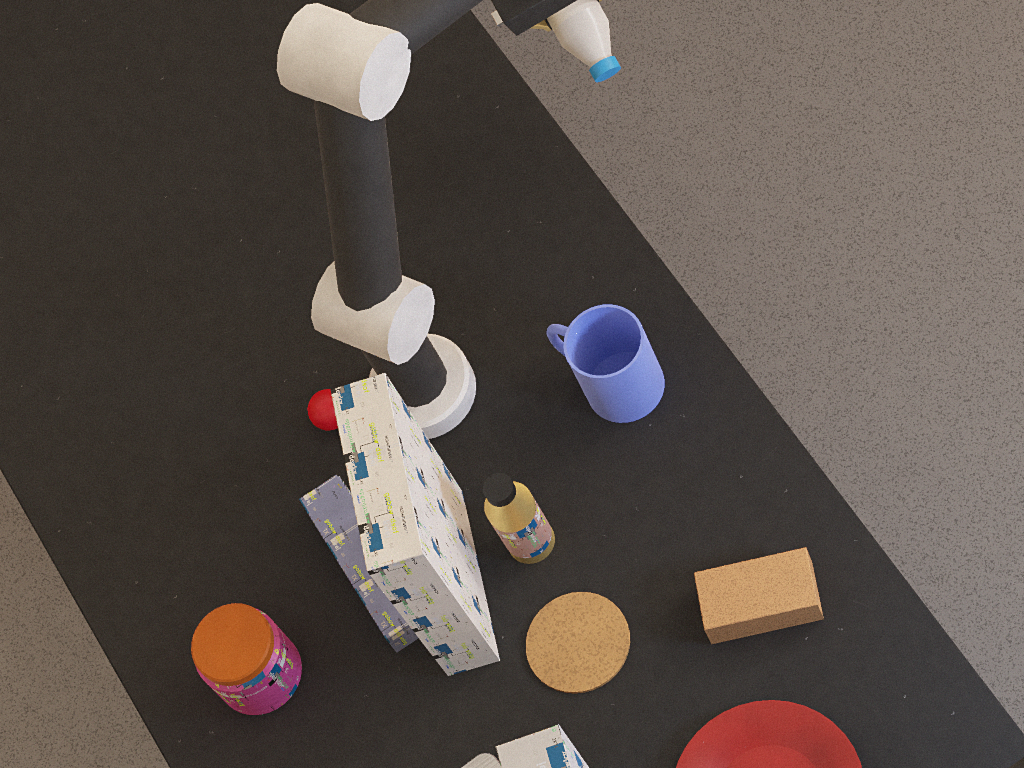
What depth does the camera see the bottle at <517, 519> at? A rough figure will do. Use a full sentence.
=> The bottle at <517, 519> has a depth from the camera of 272 cm.
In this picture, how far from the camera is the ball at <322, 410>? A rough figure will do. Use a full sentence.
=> From where the picture was taken, the ball at <322, 410> is about 289 cm away.
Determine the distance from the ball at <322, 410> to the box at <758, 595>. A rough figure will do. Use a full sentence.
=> The estimated distance from the box at <758, 595> to the ball at <322, 410> is 51 cm.
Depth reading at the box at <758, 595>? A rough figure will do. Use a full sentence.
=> In this image, the depth of the box at <758, 595> is roughly 269 cm.
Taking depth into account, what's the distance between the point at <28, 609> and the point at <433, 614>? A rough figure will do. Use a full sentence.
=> The point at <28, 609> and the point at <433, 614> sit about 138 cm from each other.
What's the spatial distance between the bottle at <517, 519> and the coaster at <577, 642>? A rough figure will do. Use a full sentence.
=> Between the bottle at <517, 519> and the coaster at <577, 642>, the distance is 14 cm.
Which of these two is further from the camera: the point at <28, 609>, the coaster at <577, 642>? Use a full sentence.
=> Between the point at <28, 609> and the coaster at <577, 642>, the one lying at greater depth is the point at <28, 609>.
